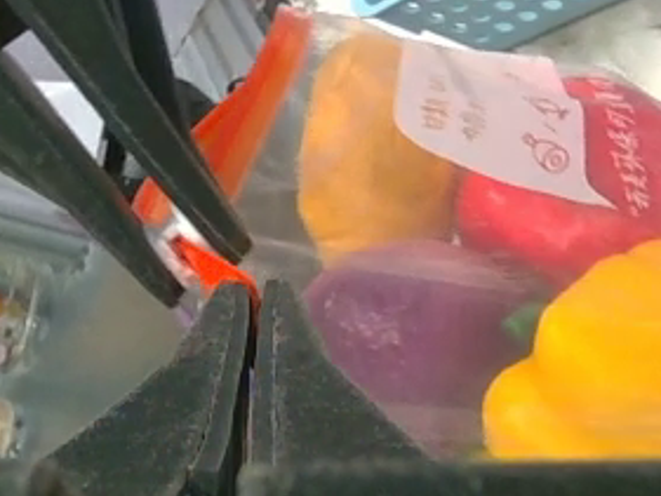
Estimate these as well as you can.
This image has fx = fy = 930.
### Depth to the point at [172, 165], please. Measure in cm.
About 16.3 cm

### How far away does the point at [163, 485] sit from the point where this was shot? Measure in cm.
About 7.2 cm

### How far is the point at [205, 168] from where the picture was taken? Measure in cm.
About 17.0 cm

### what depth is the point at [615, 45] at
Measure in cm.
About 41.5 cm

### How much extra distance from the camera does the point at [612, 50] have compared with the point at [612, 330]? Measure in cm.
About 19.9 cm

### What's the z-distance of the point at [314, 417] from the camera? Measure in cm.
About 9.3 cm

